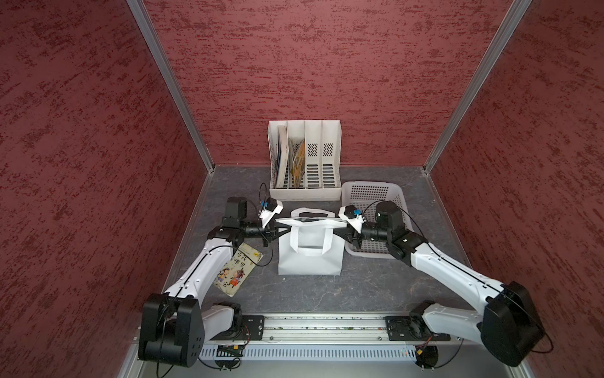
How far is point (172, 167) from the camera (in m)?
0.93
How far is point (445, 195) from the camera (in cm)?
113.5
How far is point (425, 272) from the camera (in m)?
0.56
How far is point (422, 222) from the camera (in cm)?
102.5
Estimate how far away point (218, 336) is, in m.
0.73
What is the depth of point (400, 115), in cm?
103.4
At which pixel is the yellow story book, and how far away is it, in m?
(297, 151), 0.967 m
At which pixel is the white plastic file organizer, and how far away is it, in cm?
(302, 155), 104.1 cm
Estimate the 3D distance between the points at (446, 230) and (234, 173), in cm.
105.6
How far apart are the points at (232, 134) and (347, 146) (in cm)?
57.8
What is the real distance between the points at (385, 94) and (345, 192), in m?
0.45
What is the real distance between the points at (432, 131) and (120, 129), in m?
1.23
